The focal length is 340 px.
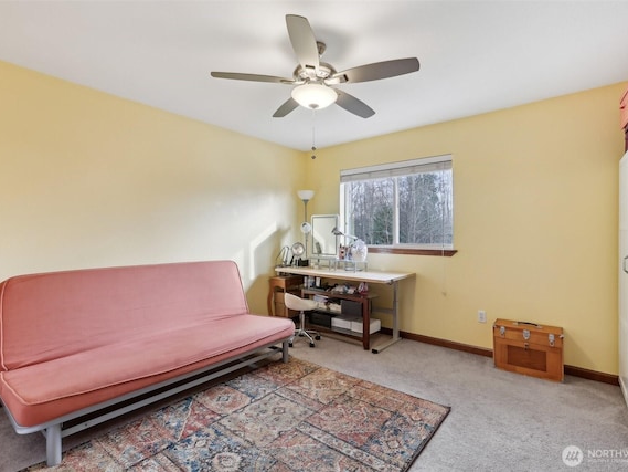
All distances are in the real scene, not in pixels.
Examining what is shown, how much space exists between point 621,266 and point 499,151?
136cm

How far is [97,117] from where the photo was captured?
2813 millimetres

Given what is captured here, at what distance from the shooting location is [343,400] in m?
2.46

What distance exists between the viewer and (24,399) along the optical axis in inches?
67.8

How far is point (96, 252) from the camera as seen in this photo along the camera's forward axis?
9.25 feet

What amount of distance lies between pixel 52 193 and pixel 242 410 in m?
2.18

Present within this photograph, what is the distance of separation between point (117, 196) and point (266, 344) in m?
1.84

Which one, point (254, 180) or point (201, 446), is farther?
point (254, 180)

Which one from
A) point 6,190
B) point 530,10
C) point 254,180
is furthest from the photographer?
point 254,180

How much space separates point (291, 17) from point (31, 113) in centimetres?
221

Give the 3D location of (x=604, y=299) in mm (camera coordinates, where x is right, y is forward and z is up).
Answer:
(2360, 2772, -512)

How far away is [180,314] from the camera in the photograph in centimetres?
296

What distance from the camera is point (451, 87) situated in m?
2.76

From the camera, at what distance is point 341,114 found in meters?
3.34

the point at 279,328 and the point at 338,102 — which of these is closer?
the point at 338,102

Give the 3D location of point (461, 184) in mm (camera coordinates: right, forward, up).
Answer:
(1520, 3489, 533)

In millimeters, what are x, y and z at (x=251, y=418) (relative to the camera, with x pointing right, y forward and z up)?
(-421, 2245, -1215)

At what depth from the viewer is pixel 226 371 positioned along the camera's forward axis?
2703 millimetres

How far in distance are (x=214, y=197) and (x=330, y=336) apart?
206 centimetres

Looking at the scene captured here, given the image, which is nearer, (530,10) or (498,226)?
(530,10)

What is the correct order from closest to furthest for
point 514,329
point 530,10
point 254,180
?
point 530,10 < point 514,329 < point 254,180

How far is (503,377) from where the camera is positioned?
2.85 metres

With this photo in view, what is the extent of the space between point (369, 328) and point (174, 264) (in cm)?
204
